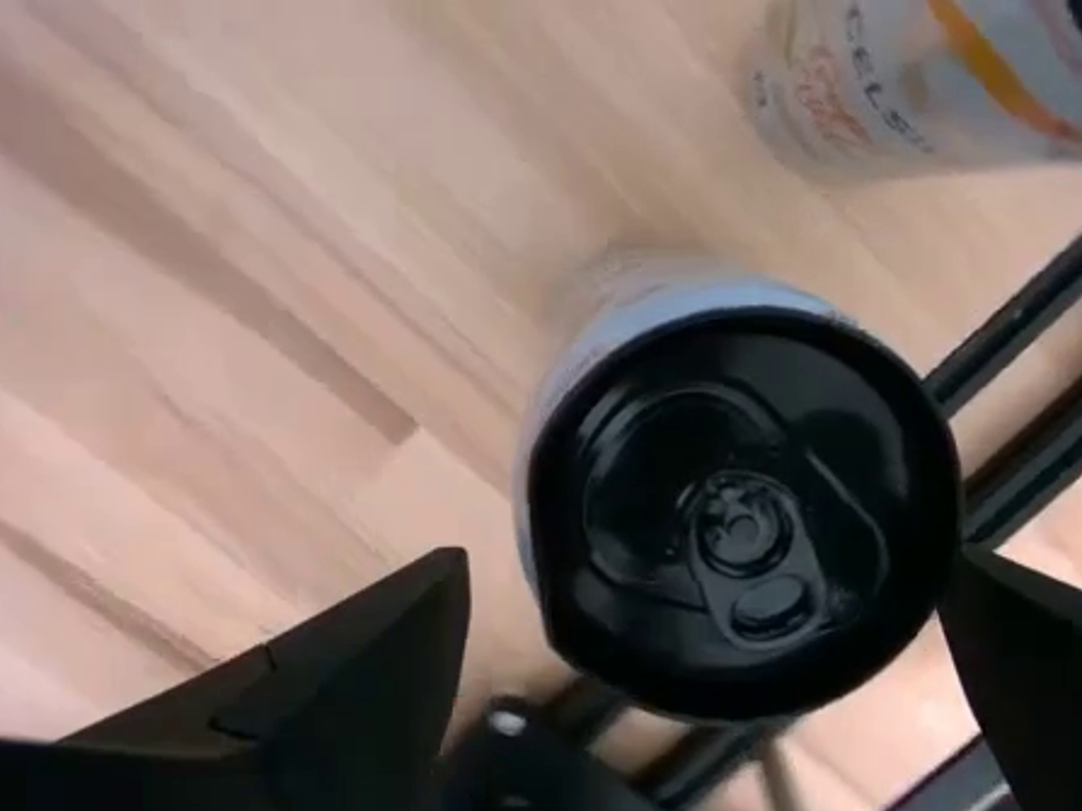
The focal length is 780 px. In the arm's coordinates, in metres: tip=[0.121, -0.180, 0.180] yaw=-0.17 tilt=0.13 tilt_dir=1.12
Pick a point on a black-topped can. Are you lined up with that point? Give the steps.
Black-topped can: at (768, 458)
Where the gripper would land: (717, 570)
Gap right in the image ≈ 0.007 m
Gap up in the image ≈ 0.015 m
Image right, in the arm's axes = (cos(yaw), sin(yaw)) = (cos(-0.17), sin(-0.17)) = (0.986, -0.169)
Image up, in the arm's axes = (-sin(yaw), cos(yaw)) = (0.169, 0.986)
Move = gap right * image right + gap up * image up = 0.007 * (0.986, -0.169) + 0.015 * (0.169, 0.986) = (0.009, 0.014) m
Goal = tip + move = (0.121, -0.180) + (0.009, 0.014) = (0.130, -0.166) m
Distance to move = sqrt(0.009^2 + 0.014^2) = 0.017 m
Lined up (within 0.02 m)? 0.017 < 0.02, so yes
